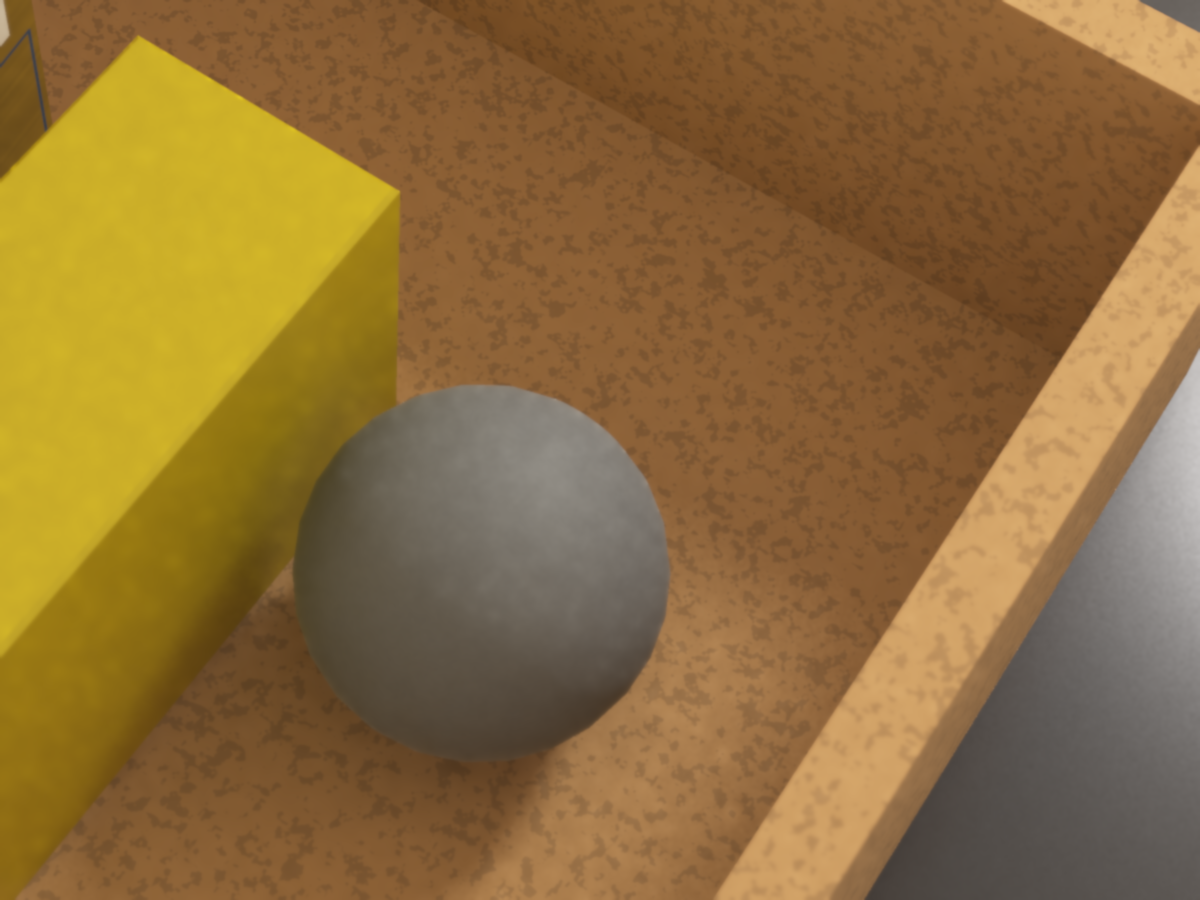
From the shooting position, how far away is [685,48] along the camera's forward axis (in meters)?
0.441

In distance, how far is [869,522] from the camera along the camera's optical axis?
16.96 inches

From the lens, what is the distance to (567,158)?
0.460 m

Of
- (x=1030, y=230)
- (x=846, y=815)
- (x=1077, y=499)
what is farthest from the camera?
(x=1030, y=230)

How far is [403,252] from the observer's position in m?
0.448

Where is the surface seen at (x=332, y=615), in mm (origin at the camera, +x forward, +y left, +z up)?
(375, 36, -22)

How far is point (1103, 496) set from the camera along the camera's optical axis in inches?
16.31

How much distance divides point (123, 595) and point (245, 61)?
0.131 m

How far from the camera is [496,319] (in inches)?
17.46

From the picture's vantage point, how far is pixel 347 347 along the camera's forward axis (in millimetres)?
390

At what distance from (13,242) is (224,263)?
28 millimetres

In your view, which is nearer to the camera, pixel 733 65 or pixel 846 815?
pixel 846 815

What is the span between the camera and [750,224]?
456mm

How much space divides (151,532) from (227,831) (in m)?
0.059

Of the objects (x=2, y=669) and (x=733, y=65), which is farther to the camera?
(x=733, y=65)

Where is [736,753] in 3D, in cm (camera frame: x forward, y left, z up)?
(41.1, -2.0, -4.5)

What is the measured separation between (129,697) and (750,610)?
0.095m
